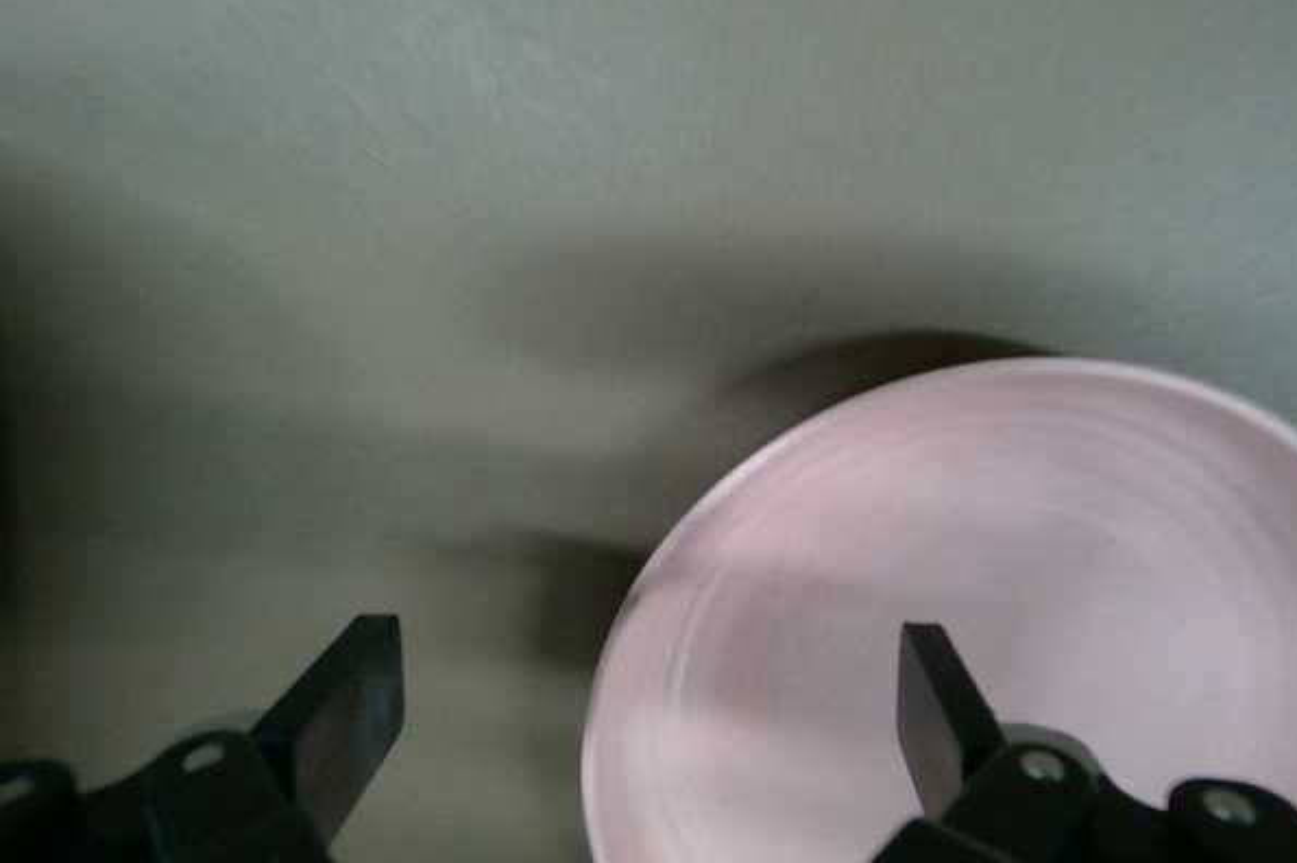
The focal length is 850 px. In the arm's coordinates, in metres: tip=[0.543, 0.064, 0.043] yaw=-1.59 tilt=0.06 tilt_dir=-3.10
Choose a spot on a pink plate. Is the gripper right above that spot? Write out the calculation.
Pink plate: at (1156, 574)
Where the gripper would land: (659, 599)
Error right in the image ≈ 0.122 m
Error up in the image ≈ -0.002 m
Image right, in the arm's axes = (cos(yaw), sin(yaw)) = (cos(-1.59), sin(-1.59)) = (-0.019, -1.000)
Image up, in the arm's axes = (-sin(yaw), cos(yaw)) = (1.000, -0.019)
Move = error right × image right + error up × image up = 0.122 × (-0.019, -1.000) + (-0.002) × (1.000, -0.019) = (-0.004, -0.122) m
Target = tip + move = (0.543, 0.064) + (-0.004, -0.122) = (0.539, -0.058) m
Distance to move = √((-0.004)² + (-0.122)²) = 0.122 m
Lined up (within 0.02 m)? 0.122 ≥ 0.02, so no
